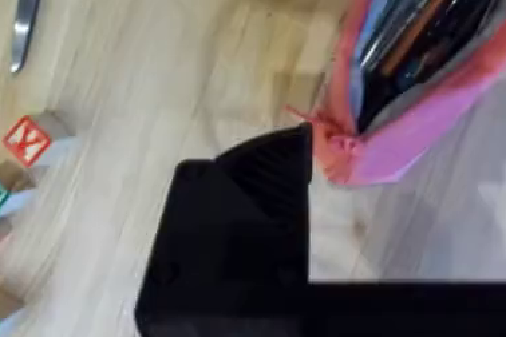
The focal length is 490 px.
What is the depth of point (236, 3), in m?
0.374
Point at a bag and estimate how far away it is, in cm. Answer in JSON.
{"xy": [366, 155], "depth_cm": 28.6}
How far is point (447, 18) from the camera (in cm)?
32.0
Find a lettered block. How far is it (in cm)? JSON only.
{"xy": [39, 138], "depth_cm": 36.1}
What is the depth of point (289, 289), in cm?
11.5
